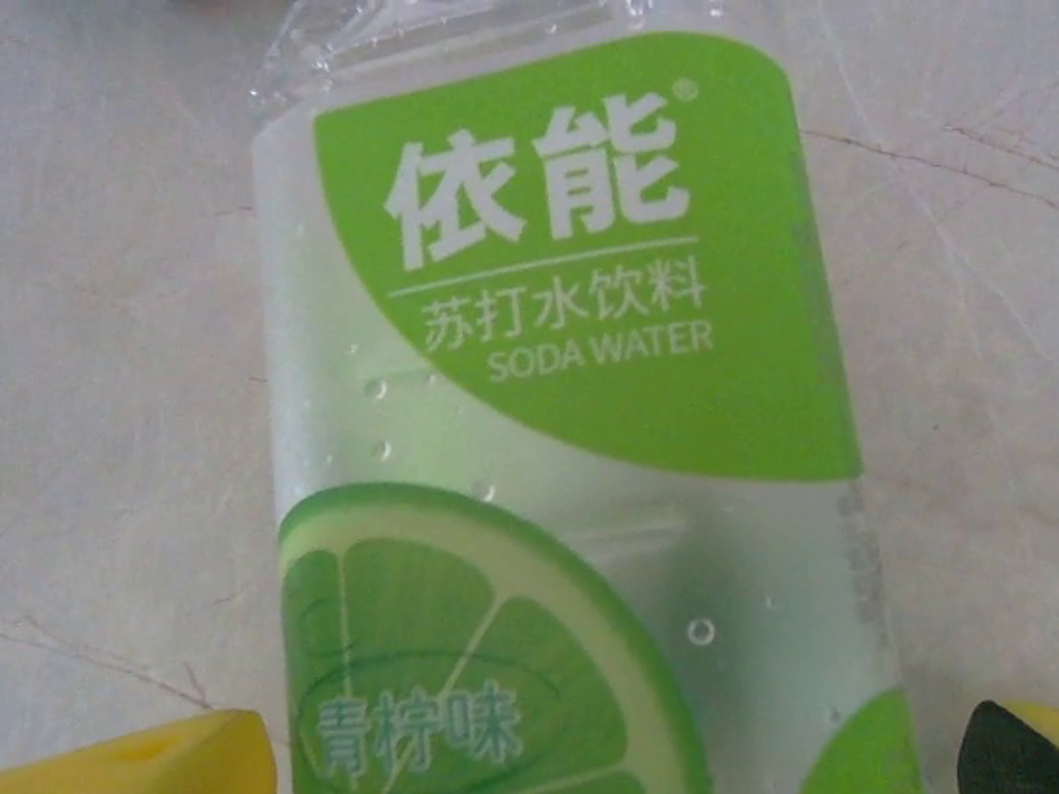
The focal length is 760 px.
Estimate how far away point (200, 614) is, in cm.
12.3
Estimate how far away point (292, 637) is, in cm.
6.3
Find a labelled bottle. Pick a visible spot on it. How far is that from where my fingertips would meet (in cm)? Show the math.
Where the fingertips would meet: pixel (617, 747), depth ≈ 9.3 cm
Labelled bottle: pixel (589, 660), depth ≈ 5.6 cm
Forward = object depth - fingertip depth = 5.6 - 9.3 = -3.7 cm
Right of the fingertips ≈ -0.3 cm
Down from the fingertips ≈ -2.0 cm
Distance = √(forward² + right² + down²) = √((-3.7)² + (-0.3)² + (-2.0)²) = 4.2 cm
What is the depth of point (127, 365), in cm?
13.3
